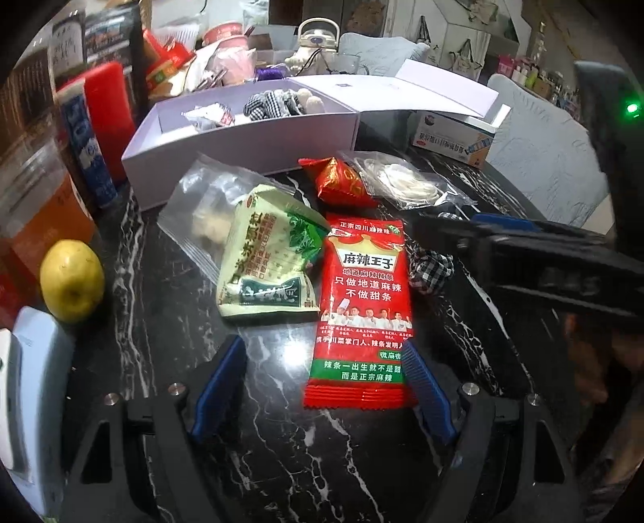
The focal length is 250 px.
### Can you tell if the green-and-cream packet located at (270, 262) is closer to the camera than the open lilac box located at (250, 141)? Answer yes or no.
yes

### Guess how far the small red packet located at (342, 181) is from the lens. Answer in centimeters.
17.2cm or so.

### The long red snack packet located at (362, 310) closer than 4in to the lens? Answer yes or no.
no

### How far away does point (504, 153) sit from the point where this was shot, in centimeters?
Looks like 44.8cm.

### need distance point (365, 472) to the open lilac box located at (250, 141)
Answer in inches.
Roughly 9.6in.

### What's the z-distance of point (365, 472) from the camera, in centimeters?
Maybe 8.8cm.

